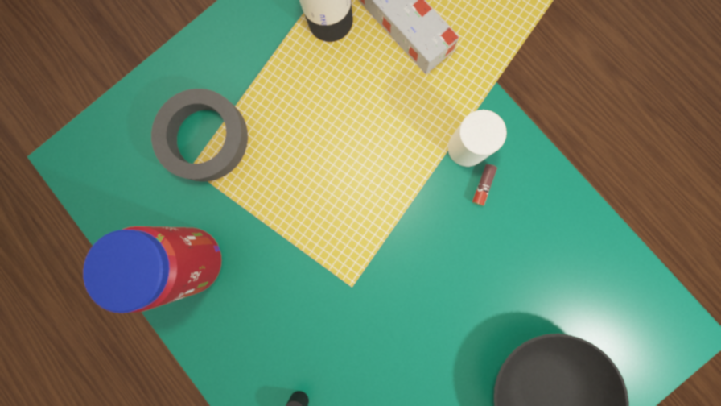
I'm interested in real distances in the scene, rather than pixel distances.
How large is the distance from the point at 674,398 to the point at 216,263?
123.9cm

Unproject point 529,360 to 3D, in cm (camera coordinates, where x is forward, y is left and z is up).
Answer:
(43.2, -20.1, -18.6)

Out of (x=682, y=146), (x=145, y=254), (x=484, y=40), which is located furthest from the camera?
(x=682, y=146)

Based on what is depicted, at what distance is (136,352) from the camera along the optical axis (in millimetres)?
1064

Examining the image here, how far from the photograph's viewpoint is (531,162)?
1.491 ft

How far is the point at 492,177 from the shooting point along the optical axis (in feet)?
1.45

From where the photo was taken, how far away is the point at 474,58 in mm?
465

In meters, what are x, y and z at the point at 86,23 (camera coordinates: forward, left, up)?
(1.154, 0.868, 0.567)

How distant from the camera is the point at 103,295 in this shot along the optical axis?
0.34 m

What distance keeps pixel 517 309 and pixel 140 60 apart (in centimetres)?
125.6

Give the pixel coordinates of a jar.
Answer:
(150,267)

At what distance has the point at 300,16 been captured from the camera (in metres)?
0.48

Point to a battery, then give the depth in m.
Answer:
(484,184), 0.441 m

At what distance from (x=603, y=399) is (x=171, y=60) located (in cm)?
67.4

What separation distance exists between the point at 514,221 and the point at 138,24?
4.162ft

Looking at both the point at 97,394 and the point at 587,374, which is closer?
the point at 587,374

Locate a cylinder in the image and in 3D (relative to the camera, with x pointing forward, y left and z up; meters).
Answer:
(476,138), at (0.387, -0.124, 0.069)

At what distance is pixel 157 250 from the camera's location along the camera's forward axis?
341 mm

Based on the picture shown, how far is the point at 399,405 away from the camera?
43.9cm
